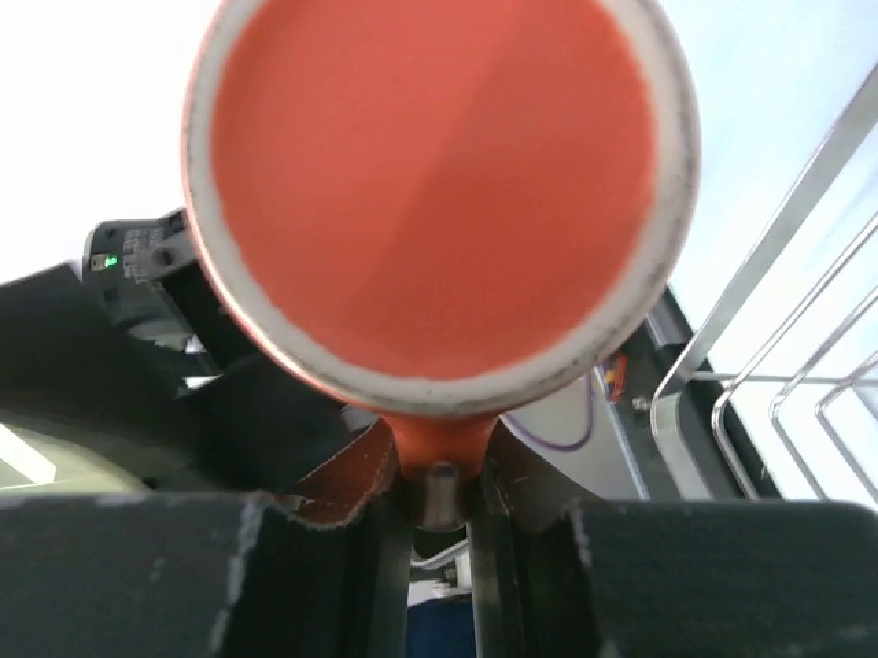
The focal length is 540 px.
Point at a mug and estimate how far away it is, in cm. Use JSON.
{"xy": [441, 191], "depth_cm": 6.8}
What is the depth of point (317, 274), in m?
0.068
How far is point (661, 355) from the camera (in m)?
0.457
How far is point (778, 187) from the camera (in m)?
0.324
